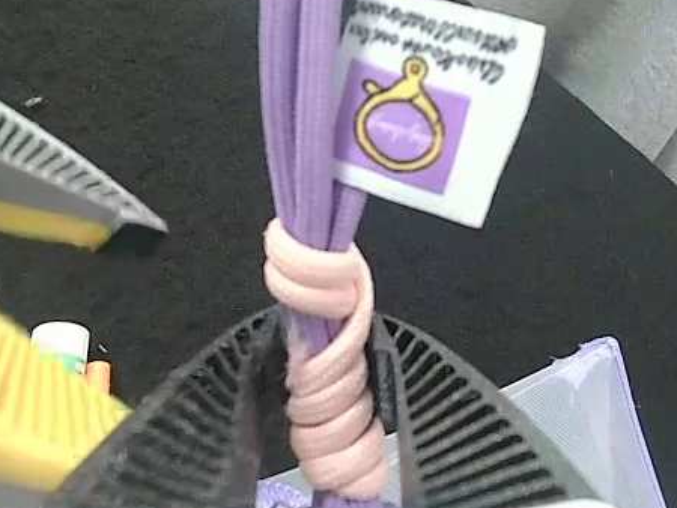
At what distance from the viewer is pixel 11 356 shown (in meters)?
0.116

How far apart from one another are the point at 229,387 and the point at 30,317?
0.198 metres

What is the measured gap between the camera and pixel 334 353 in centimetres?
11.4

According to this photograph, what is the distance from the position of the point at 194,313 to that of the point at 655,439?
223 millimetres

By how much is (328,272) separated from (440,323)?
0.228 meters

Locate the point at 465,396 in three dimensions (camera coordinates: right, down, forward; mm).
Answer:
(18, 21, 100)

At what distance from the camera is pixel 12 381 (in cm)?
11.4

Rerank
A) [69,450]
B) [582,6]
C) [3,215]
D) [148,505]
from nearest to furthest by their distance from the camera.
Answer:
1. [148,505]
2. [69,450]
3. [3,215]
4. [582,6]

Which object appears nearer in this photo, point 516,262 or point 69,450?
point 69,450

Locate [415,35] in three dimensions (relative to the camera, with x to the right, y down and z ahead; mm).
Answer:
(11, -30, 92)

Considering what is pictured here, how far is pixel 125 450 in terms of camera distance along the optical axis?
8.9cm

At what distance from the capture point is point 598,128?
1.451 ft

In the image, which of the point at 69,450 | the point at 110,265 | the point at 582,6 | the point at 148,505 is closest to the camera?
the point at 148,505

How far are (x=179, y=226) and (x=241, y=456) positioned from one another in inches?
9.00

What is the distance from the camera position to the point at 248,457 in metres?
0.100

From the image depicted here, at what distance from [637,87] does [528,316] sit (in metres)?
0.345

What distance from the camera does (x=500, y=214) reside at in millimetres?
374

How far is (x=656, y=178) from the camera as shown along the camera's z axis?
0.432m

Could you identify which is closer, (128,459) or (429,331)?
(128,459)

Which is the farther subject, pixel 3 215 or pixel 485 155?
pixel 3 215

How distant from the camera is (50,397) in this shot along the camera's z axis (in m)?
0.118

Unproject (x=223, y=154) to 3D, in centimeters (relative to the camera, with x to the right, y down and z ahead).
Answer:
(-5.8, -5.0, 34.1)
